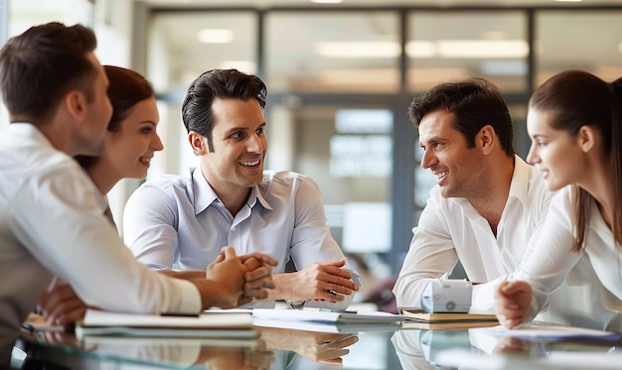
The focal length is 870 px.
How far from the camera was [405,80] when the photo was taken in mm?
7594

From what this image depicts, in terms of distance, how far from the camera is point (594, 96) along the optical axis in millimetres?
2078

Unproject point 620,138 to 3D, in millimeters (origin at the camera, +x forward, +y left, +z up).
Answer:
(2057, -732, 110)

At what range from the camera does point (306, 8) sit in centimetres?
771

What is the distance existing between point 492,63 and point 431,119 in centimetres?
456

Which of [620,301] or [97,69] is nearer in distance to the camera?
[97,69]

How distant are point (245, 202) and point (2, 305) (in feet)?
4.87

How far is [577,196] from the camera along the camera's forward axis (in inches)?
87.0

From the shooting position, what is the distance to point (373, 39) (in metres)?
7.73

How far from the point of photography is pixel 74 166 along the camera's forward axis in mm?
1714

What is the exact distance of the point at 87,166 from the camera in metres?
2.27

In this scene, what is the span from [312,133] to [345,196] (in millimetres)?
646

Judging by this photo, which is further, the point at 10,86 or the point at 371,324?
the point at 371,324

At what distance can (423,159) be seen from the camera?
10.4ft

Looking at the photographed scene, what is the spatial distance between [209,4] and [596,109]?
612cm

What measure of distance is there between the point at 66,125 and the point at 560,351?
43.6 inches

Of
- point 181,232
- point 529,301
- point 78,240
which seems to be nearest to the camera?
point 78,240

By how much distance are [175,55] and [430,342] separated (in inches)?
253

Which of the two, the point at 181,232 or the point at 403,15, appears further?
the point at 403,15

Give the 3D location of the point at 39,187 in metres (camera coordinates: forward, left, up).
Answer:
(1.66, 0.52, -0.01)

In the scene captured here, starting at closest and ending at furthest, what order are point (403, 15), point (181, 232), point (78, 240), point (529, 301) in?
1. point (78, 240)
2. point (529, 301)
3. point (181, 232)
4. point (403, 15)

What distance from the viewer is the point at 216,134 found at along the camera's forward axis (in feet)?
10.5

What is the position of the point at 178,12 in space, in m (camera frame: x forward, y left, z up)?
(7.93, 1.21, 1.58)
